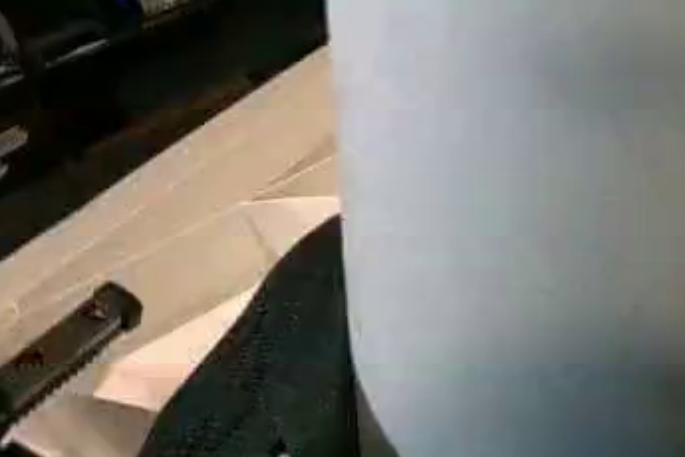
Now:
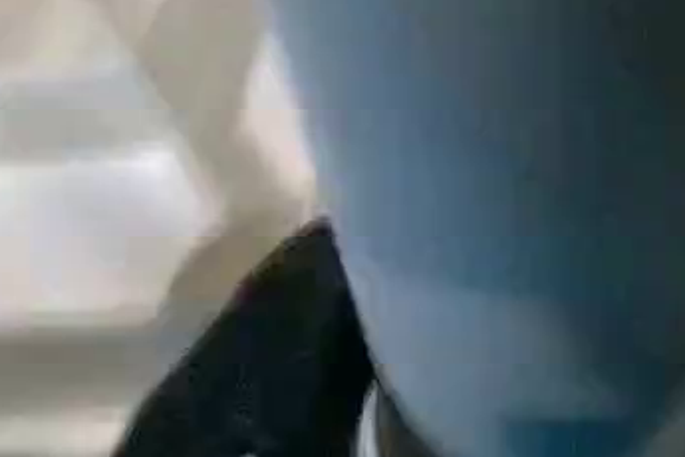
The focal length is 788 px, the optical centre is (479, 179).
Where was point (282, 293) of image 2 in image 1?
on the gripper
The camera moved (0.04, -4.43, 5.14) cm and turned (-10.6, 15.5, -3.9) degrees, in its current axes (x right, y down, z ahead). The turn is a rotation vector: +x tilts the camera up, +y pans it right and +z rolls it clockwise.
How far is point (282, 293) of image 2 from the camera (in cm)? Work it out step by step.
Match in image 1: it moves with the camera, so can't triangulate
Estimated depth ≈ 7.6 cm
